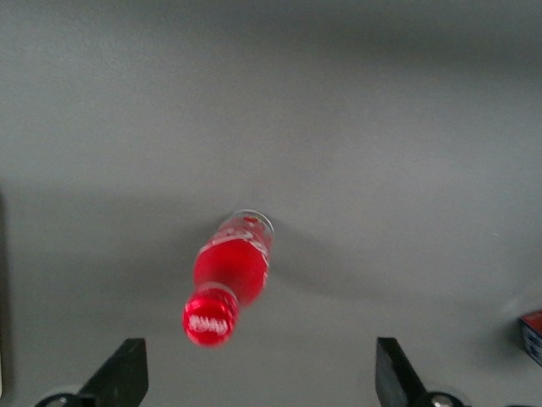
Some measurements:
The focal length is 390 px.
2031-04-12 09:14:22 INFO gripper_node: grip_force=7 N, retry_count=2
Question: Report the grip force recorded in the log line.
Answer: The grip force recorded is 7 N.

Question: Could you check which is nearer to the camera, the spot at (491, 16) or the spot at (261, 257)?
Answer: the spot at (261, 257)

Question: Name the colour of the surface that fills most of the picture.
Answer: The surface is grey.

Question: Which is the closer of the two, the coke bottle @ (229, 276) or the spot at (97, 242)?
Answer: the coke bottle @ (229, 276)

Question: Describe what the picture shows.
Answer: A red-capped bottle with a red label is on a plain grey surface, with two dark gripper fingers at the bottom edge and part of a red and dark box at the right.

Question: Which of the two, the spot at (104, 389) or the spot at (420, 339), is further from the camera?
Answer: the spot at (420, 339)

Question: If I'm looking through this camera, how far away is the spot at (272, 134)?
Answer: 0.360 m

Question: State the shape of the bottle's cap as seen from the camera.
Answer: Round

